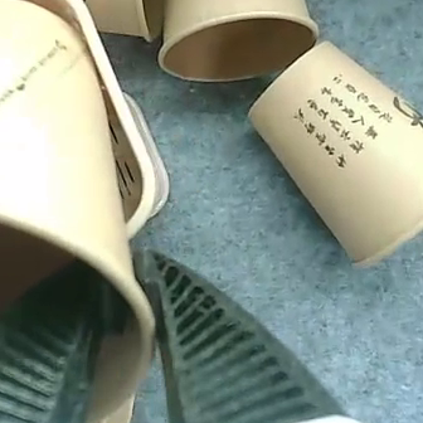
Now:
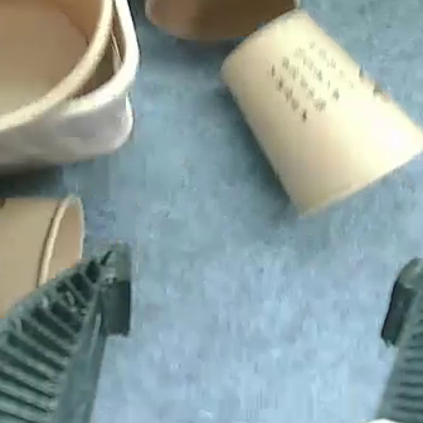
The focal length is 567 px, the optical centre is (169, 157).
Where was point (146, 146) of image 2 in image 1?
[185, 204]
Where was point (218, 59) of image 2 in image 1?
[247, 104]
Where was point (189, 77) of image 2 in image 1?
[220, 127]
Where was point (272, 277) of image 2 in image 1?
[334, 324]
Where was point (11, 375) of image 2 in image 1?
on the gripper
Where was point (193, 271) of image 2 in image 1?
hidden
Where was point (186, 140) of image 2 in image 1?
[226, 192]
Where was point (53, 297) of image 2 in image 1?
on the gripper
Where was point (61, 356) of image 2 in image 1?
on the gripper
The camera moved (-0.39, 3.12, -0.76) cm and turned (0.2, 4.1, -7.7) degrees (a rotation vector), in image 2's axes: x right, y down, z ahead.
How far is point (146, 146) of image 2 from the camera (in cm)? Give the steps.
In image 1: (185, 204)
Lens distortion: small
With the camera's turn undone = (185, 204) rotated by (-0.2, -4.1, 7.7) degrees = (138, 205)
Shift in y = 205 - 146 = 59 px
Pixels from centre = 205 - 157 = 48 px
Depth = (focal length * move down - pixels from centre * move ahead) / shift = (567 * 3.12 - 48 * (-0.76)) / 59 = (1769.04 - (-36.48)) / 59 = 1805.52 / 59 = 30.6 cm
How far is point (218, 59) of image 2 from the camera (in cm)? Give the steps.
In image 1: (247, 104)
Lens distortion: small
With the camera's turn undone = (247, 104) rotated by (-0.2, -4.1, 7.7) degrees = (212, 115)
Shift in y = 115 - 59 = 56 px
Pixels from centre = 115 - 157 = -42 px
Depth = (focal length * move down - pixels from centre * move ahead) / shift = (567 * 3.12 - (-42) * (-0.76)) / 56 = (1769.04 - 31.92) / 56 = 1737.12 / 56 = 31.0 cm
